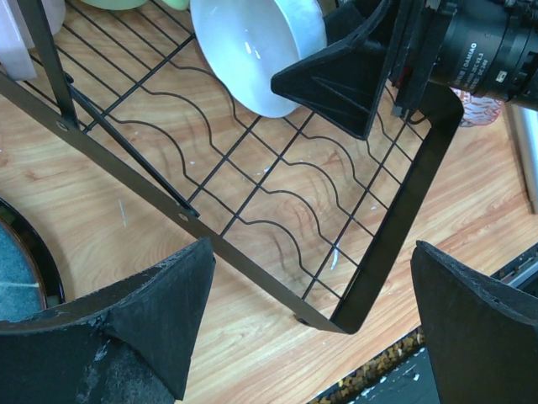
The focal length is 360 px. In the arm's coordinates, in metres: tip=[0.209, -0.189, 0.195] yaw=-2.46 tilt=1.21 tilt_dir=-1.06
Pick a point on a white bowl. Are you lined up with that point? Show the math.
White bowl: at (258, 35)
Going straight down, the gripper lands at: (220, 280)
Offset right in the image: about -0.004 m
Offset up in the image: about 0.179 m
Image right, in the arm's axes = (cos(yaw), sin(yaw)) = (cos(-2.46), sin(-2.46)) = (-0.777, -0.630)
Image up, in the arm's axes = (-sin(yaw), cos(yaw)) = (0.630, -0.777)
Move = offset right * image right + offset up * image up = -0.004 * (-0.777, -0.630) + 0.179 * (0.630, -0.777) = (0.116, -0.137) m
New position = tip + move = (0.209, -0.189) + (0.116, -0.137) = (0.325, -0.326) m
Length of the move = sqrt(0.116^2 + (-0.137)^2) = 0.180 m
Lined up (within 0.02 m)? 0.180 >= 0.02, so no
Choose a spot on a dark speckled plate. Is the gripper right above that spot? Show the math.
Dark speckled plate: at (6, 275)
Going straight down, the gripper lands at: (220, 280)
Offset right in the image: about -0.132 m
Offset up in the image: about -0.007 m
Image right, in the arm's axes = (cos(yaw), sin(yaw)) = (cos(-2.46), sin(-2.46)) = (-0.777, -0.630)
Image up, in the arm's axes = (-sin(yaw), cos(yaw)) = (0.630, -0.777)
Move = offset right * image right + offset up * image up = -0.132 * (-0.777, -0.630) + (-0.007) * (0.630, -0.777) = (0.098, 0.089) m
New position = tip + move = (0.209, -0.189) + (0.098, 0.089) = (0.307, -0.100) m
Length of the move = sqrt(0.098^2 + 0.089^2) = 0.132 m
Lined up (within 0.02 m)? 0.132 >= 0.02, so no
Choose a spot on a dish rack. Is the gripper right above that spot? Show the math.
Dish rack: at (290, 191)
Going straight down, the gripper lands at: (220, 280)
Offset right in the image: about 0.060 m
Offset up in the image: about 0.088 m
Image right, in the arm's axes = (cos(yaw), sin(yaw)) = (cos(-2.46), sin(-2.46)) = (-0.777, -0.630)
Image up, in the arm's axes = (-sin(yaw), cos(yaw)) = (0.630, -0.777)
Move = offset right * image right + offset up * image up = 0.060 * (-0.777, -0.630) + 0.088 * (0.630, -0.777) = (0.009, -0.106) m
New position = tip + move = (0.209, -0.189) + (0.009, -0.106) = (0.218, -0.295) m
Length of the move = sqrt(0.009^2 + (-0.106)^2) = 0.106 m
Lined up (within 0.02 m)? 0.106 >= 0.02, so no
